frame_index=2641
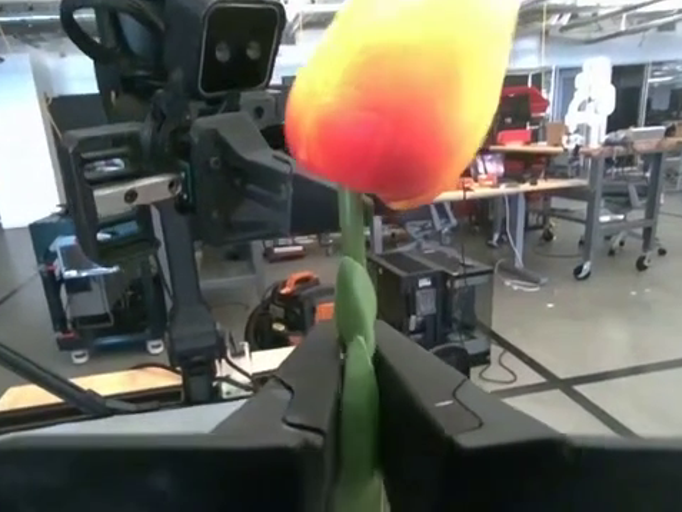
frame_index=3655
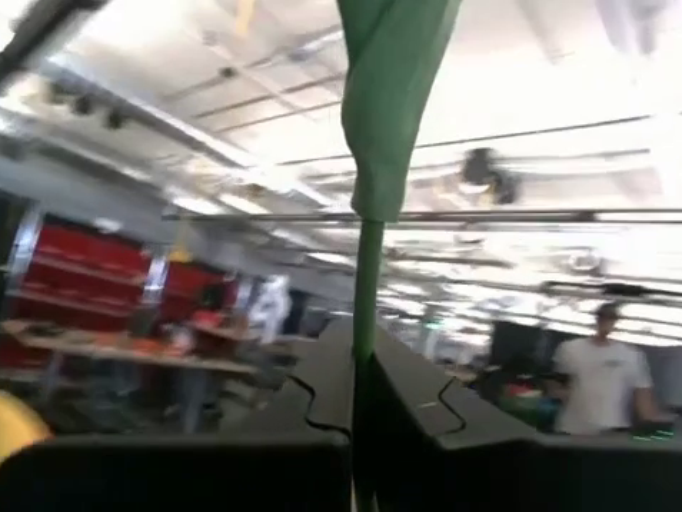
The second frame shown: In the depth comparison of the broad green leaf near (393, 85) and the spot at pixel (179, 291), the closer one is the broad green leaf near (393, 85).
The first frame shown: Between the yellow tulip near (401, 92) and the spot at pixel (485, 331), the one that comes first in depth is the yellow tulip near (401, 92).
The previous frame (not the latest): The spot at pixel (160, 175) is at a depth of 0.20 metres.
